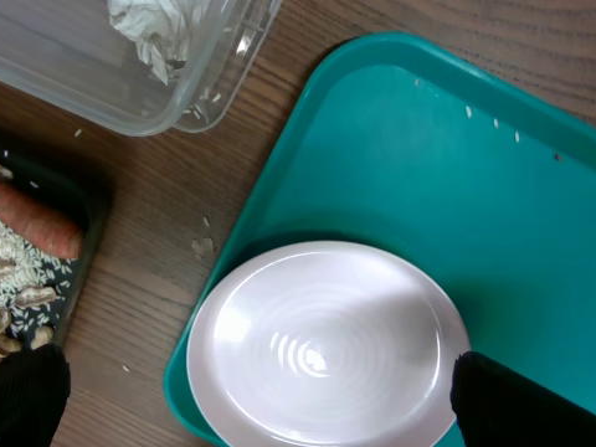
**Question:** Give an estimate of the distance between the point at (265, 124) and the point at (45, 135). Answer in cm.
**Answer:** 14.7 centimetres

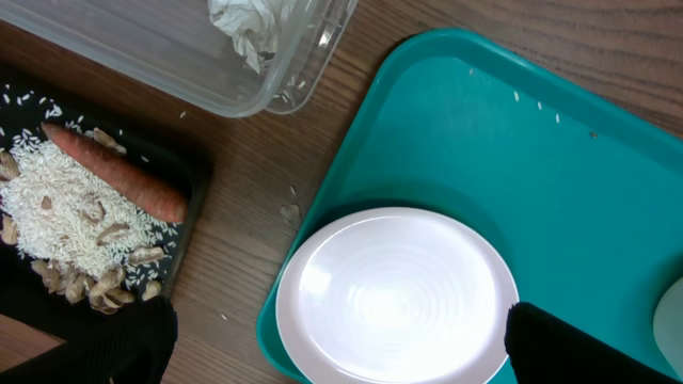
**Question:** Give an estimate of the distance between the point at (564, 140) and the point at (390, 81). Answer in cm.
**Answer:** 13.0 centimetres

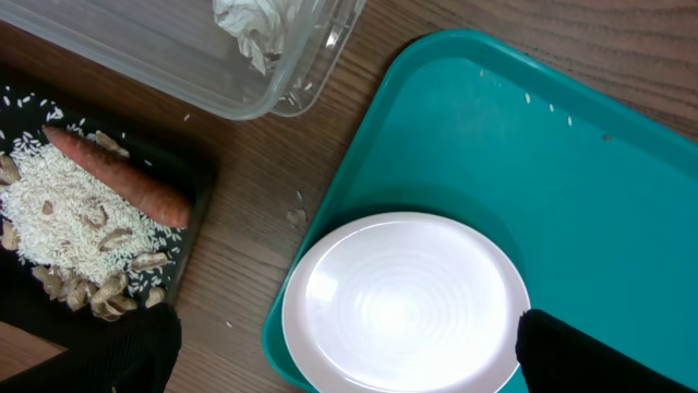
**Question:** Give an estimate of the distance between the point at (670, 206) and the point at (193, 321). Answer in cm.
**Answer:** 38.7 centimetres

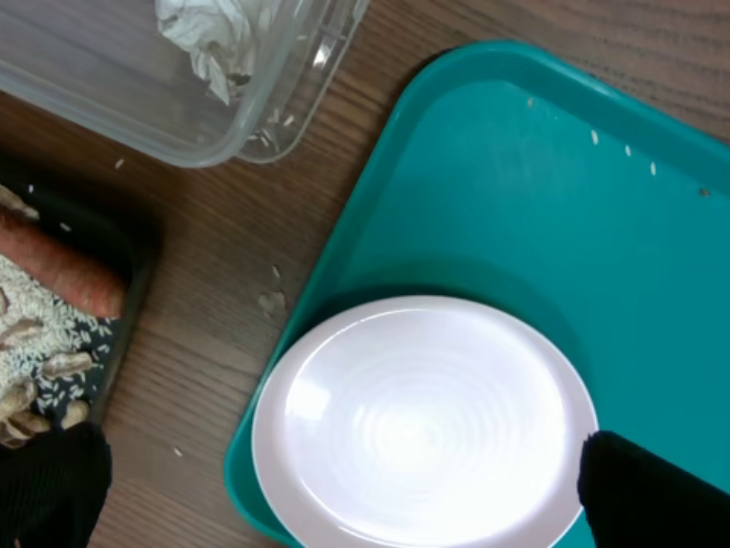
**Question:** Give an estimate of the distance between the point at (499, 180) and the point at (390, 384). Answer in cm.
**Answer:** 12.6 centimetres

